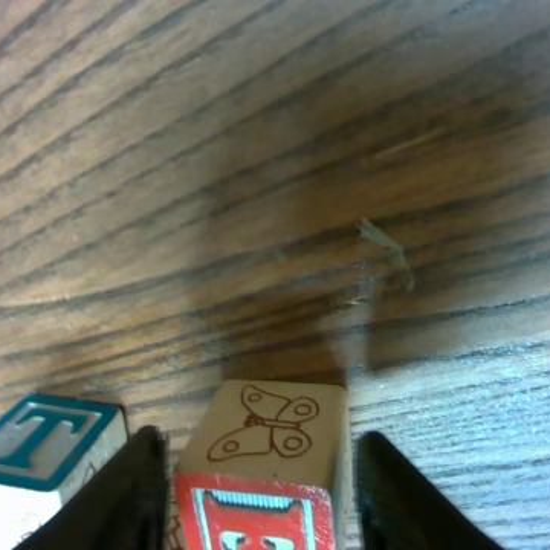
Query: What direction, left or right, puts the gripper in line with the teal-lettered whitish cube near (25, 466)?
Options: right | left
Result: left
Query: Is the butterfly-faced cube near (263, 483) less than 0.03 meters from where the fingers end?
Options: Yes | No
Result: Yes
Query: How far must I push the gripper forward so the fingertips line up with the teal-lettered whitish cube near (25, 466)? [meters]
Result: 0.01 meters
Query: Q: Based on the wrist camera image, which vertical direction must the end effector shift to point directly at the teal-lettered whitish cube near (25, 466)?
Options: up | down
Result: down
